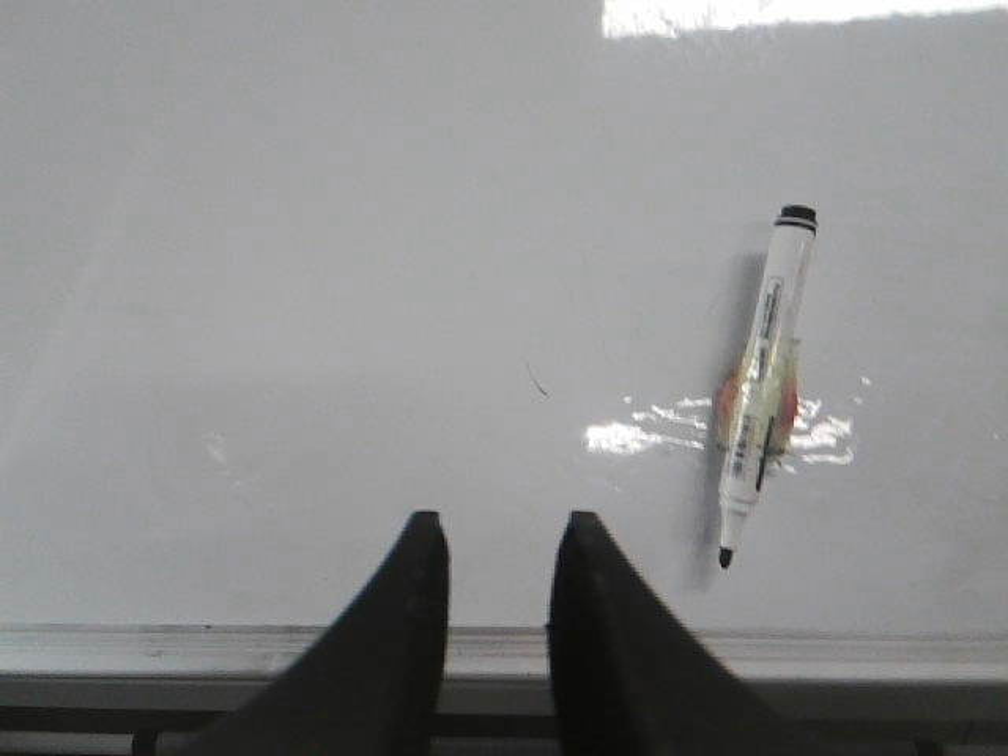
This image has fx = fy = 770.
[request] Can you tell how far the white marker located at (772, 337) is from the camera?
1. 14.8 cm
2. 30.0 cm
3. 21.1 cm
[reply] 2.
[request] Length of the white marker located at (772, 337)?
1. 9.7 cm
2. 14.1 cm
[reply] 2.
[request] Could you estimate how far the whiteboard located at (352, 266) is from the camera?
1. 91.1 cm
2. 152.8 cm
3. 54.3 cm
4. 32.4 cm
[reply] 4.
